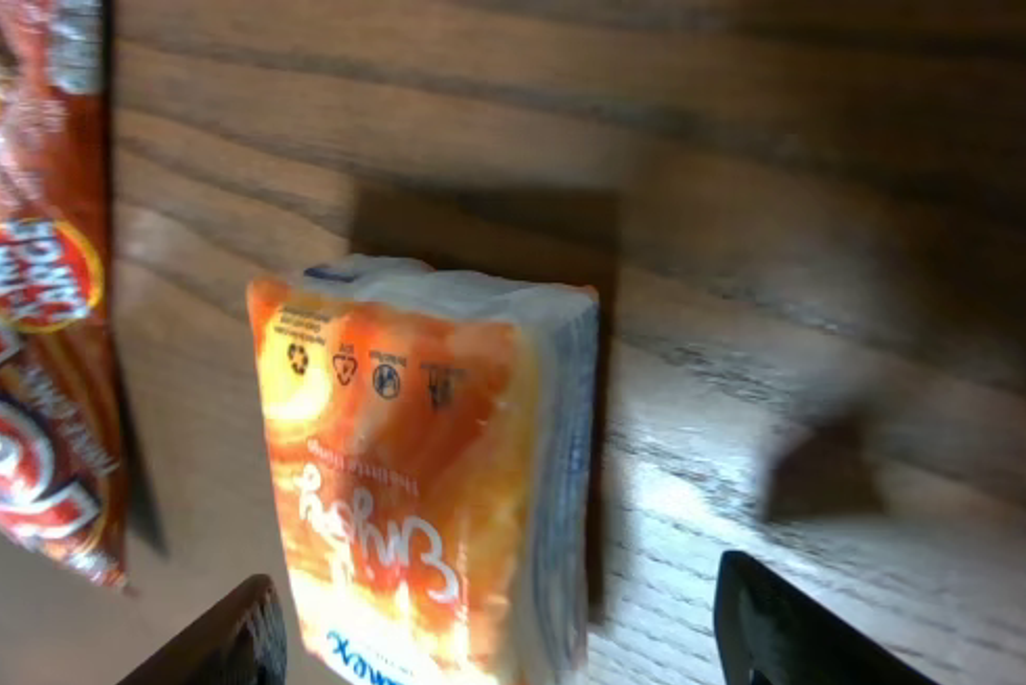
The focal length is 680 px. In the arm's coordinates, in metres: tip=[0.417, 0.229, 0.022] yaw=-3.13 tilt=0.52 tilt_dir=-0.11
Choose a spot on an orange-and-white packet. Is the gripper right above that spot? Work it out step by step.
Orange-and-white packet: at (426, 365)
Where the gripper would land: (482, 621)
Offset right in the image ≈ -0.011 m
Offset up in the image ≈ 0.035 m
Image right, in the arm's axes = (cos(yaw), sin(yaw)) = (cos(-3.13), sin(-3.13)) = (-1.000, -0.012)
Image up, in the arm's axes = (-sin(yaw), cos(yaw)) = (0.012, -1.000)
Move = offset right × image right + offset up × image up = -0.011 × (-1.000, -0.012) + 0.035 × (0.012, -1.000) = (0.011, -0.035) m
New position = tip + move = (0.417, 0.229) + (0.011, -0.035) = (0.428, 0.194) m
Distance to move = √(0.011² + (-0.035)²) = 0.037 m
Lined up (within 0.02 m)? 0.037 ≥ 0.02, so no
